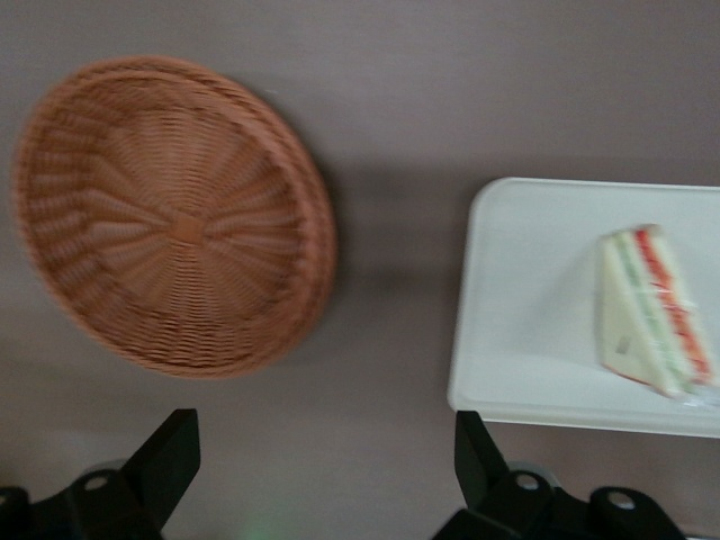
Q1. Tell me the distance between the surface at (254, 244) and the tray at (529, 293). Reply in plain English.
A1. Roughly 27 centimetres.

Q2. Depth reading at the basket at (170, 215)? Reply in plain English.
A2. Maybe 42 centimetres.

Q3. Quick one: depth of the surface at (340, 26)? Reply in plain English.
A3. Its depth is about 36 centimetres.

Q4. Need depth of the surface at (387, 285) from the camera. Reply in plain English.
A4. Estimated at 44 centimetres.

Q5. is the surface at (240, 501) more distant from the lens than the sandwich at (653, 316)
A5. yes

Q6. in the picture how much farther away the surface at (293, 518) is than the tray at (529, 293)
Reply in plain English.
A6. The surface at (293, 518) is 15 centimetres farther back.

